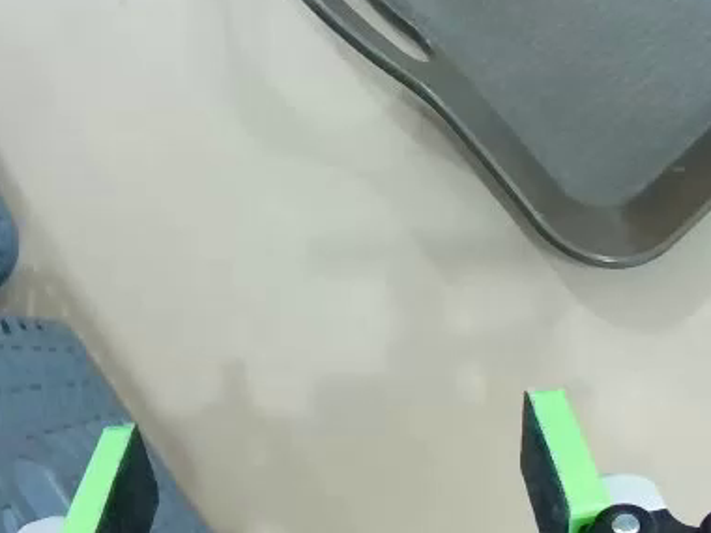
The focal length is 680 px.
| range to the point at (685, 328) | 23.4 centimeters |
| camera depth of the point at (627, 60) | 23.6 centimeters |
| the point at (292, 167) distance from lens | 25.3 centimeters |
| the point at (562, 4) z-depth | 24.0 centimeters |
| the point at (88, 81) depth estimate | 26.4 centimeters |
